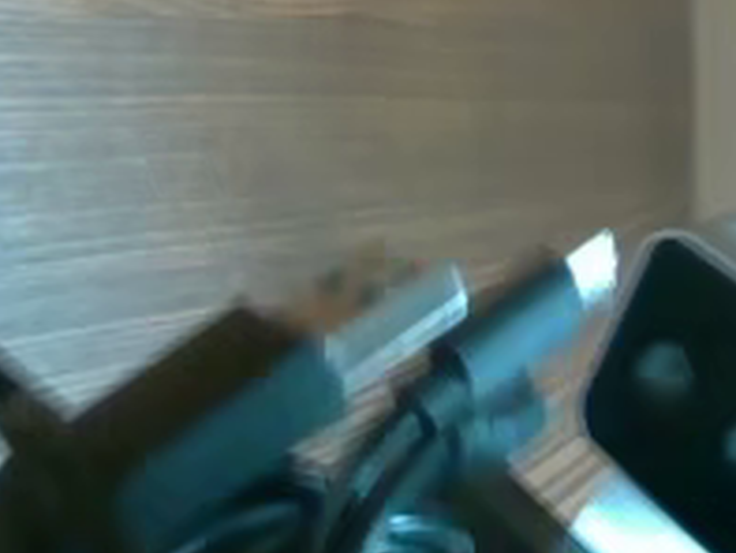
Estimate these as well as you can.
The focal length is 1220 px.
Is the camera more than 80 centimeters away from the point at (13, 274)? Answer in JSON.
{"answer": false}
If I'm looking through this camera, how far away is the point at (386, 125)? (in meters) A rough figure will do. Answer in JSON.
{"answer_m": 0.47}
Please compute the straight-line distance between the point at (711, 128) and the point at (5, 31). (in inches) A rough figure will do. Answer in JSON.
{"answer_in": 22}
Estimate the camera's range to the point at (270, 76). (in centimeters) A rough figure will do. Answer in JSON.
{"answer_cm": 41}
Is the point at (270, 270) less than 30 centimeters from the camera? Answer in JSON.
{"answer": false}
